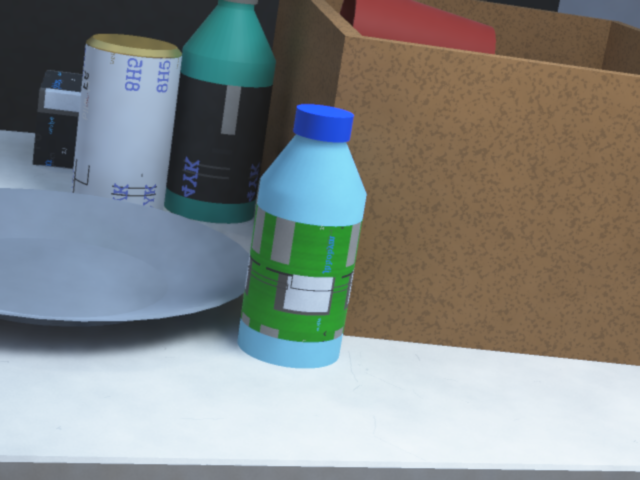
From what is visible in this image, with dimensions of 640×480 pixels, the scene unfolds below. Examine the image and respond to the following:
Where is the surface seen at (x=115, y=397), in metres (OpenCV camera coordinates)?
(-0.097, 0.074, 0.579)

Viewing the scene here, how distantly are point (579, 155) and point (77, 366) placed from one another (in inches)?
11.81

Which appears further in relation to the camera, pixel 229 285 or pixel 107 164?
pixel 107 164

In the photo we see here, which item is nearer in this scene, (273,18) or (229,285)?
(229,285)

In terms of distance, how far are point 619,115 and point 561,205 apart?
6.0 cm

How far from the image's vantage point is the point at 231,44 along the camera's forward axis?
859 mm

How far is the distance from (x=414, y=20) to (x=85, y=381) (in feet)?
1.384

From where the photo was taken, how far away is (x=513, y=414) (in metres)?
0.633

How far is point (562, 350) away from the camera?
72.5 cm

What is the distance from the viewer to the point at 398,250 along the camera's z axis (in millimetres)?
695

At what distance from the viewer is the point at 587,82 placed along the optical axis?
67.8 centimetres

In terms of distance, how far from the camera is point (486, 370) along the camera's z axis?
0.688m

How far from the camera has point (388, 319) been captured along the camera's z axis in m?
0.707

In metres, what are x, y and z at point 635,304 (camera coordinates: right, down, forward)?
(0.186, 0.038, 0.721)

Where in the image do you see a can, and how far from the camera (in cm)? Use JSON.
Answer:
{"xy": [126, 118], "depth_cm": 83.0}

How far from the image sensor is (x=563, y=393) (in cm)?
67.2

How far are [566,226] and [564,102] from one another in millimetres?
72

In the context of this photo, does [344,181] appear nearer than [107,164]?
Yes
